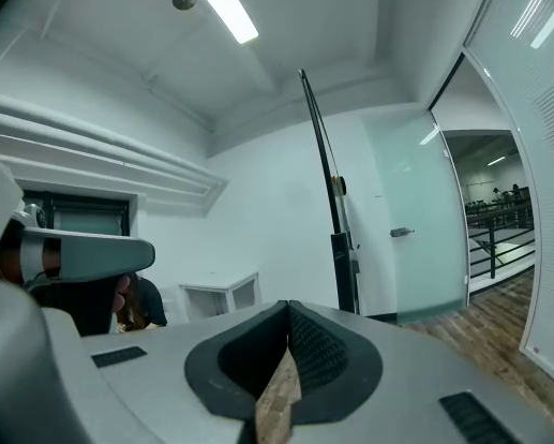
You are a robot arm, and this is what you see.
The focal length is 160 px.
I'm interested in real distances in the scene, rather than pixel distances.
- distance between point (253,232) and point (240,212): 33 centimeters.
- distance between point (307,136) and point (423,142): 138 centimeters.
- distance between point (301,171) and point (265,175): 48 centimeters.
